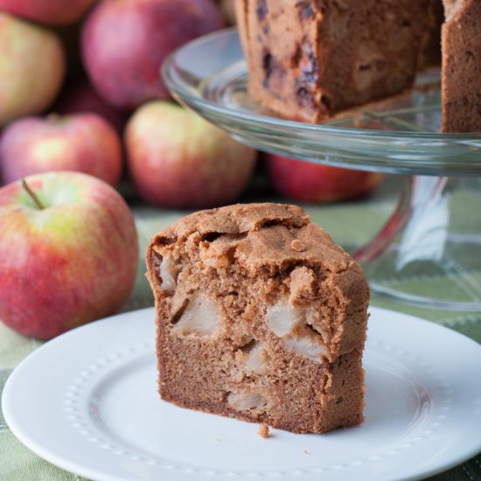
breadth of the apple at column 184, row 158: 7.7cm
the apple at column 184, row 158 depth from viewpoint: 79.4cm
